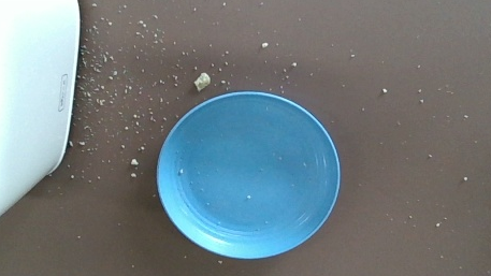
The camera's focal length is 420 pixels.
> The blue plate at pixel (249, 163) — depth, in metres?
0.462 m
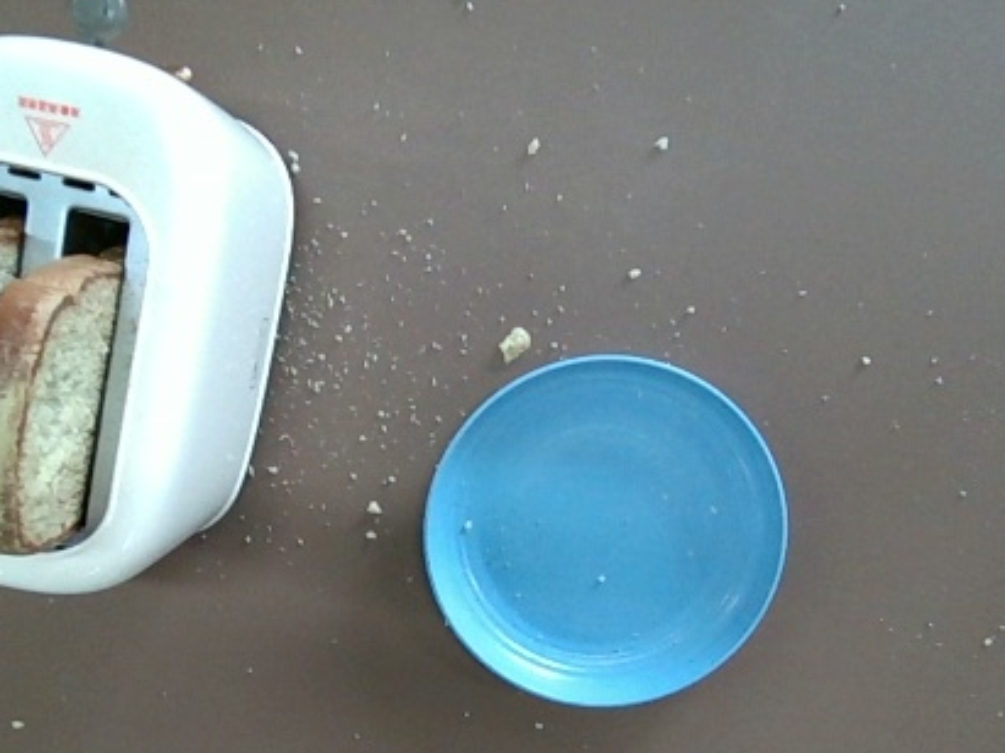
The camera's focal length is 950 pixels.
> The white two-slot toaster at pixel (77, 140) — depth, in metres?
0.357 m
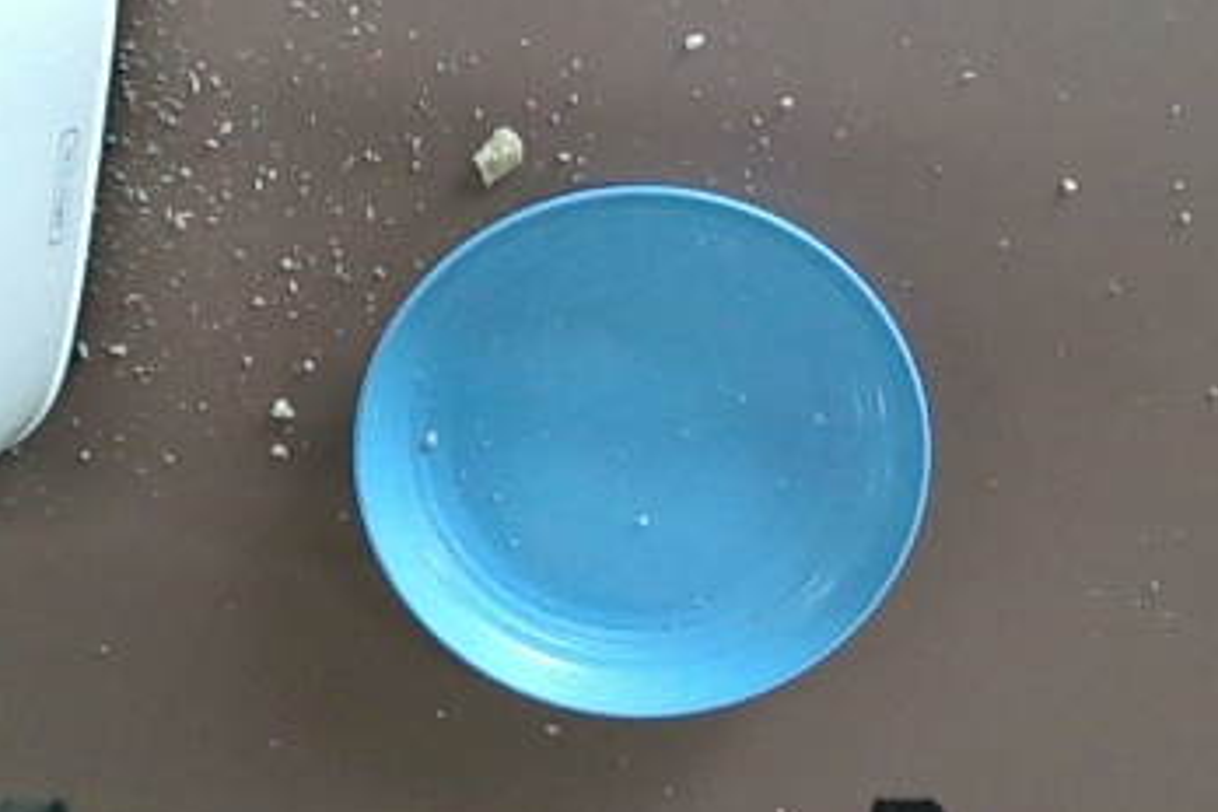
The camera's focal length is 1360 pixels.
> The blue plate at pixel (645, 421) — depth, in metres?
0.479 m
